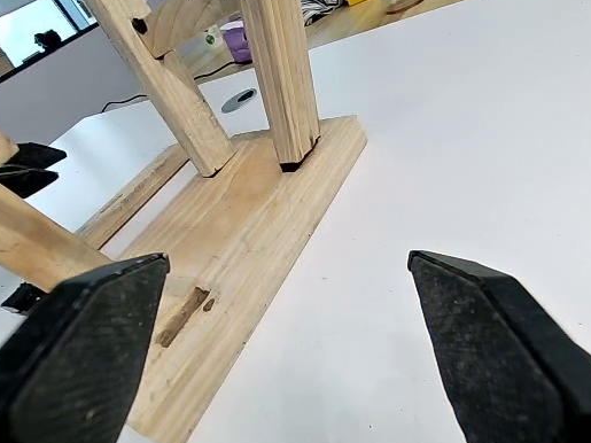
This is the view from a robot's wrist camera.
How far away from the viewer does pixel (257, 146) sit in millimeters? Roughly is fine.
Around 317 mm.
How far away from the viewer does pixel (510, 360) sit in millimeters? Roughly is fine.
Around 59 mm.
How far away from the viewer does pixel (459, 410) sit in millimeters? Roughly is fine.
Around 75 mm.
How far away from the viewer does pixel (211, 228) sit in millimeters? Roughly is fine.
Around 244 mm.
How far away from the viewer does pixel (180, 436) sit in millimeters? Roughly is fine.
Around 154 mm.
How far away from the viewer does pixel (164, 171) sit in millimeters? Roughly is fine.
Around 410 mm.
